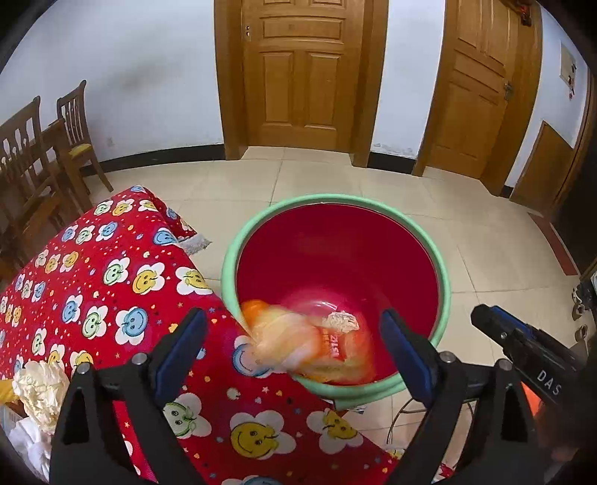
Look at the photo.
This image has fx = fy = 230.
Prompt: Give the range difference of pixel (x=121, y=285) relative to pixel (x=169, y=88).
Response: -92.2 centimeters.

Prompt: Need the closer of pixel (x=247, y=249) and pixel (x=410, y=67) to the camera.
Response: Pixel (x=247, y=249).

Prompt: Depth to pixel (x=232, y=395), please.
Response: 12.1 centimeters.

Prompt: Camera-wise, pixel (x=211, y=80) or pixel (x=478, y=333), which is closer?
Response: Pixel (x=478, y=333).

